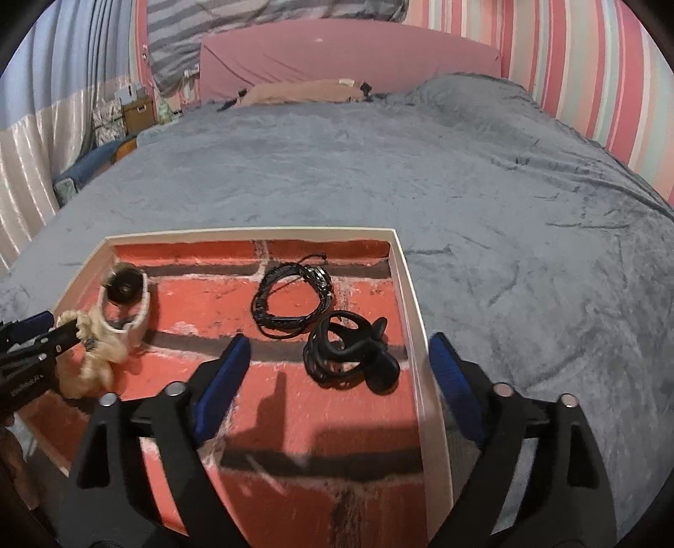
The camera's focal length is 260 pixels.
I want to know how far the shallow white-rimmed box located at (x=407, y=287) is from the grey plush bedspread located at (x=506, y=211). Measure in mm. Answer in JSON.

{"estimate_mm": 267}

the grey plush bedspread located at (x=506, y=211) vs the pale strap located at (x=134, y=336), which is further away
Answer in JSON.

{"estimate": "grey plush bedspread"}

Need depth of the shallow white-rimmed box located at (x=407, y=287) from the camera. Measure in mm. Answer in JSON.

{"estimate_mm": 181}

